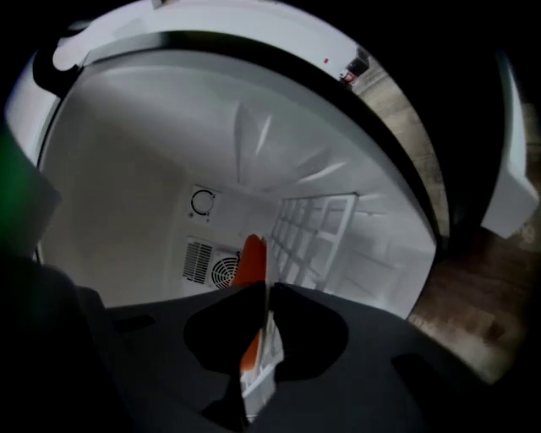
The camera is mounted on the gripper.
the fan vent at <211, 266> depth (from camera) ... 22.2 centimetres
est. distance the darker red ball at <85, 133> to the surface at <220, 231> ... Darker red ball not visible
